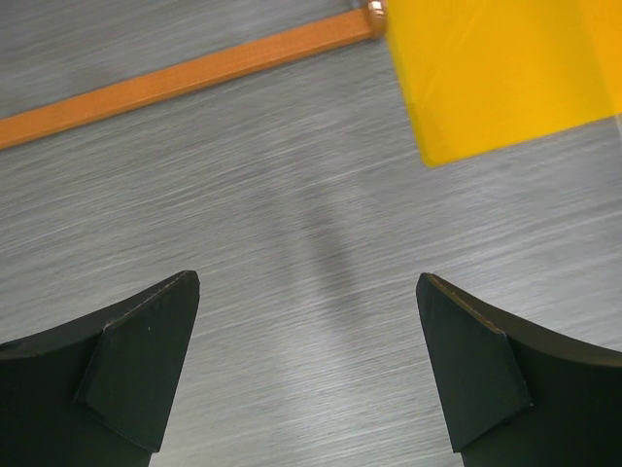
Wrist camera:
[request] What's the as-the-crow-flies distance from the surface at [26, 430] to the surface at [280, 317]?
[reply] around 0.235 m
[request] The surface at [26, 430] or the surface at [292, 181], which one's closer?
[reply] the surface at [26, 430]
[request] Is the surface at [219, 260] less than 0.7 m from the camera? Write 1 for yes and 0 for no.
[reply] 1
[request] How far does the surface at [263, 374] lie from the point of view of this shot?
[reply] around 0.295 m
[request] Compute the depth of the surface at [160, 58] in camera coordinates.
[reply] around 0.314 m
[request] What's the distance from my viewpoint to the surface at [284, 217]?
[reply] around 0.298 m
